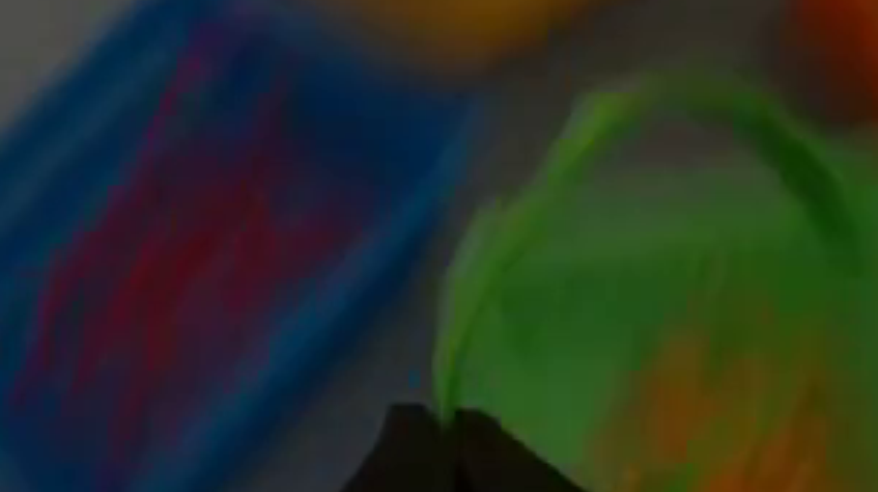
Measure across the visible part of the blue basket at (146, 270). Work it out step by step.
Actual span ~ 11.7 cm
Edges: (37, 102), (310, 374)
Apparent span = sqrt((310 - 37)**2 + (374 - 102)**2) = 385 px
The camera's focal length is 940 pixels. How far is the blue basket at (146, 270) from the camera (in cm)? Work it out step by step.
Distance from the camera = focal length * actual span / apparent span = 940 * 11.7 / 385 = 28.6 cm
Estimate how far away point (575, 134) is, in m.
0.297
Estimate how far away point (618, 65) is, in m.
0.307
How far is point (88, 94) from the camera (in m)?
0.287
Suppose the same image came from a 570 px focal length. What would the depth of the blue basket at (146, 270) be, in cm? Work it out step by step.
Distance from the camera = focal length * actual span / apparent span = 570 * 11.7 / 385 = 17.3 cm
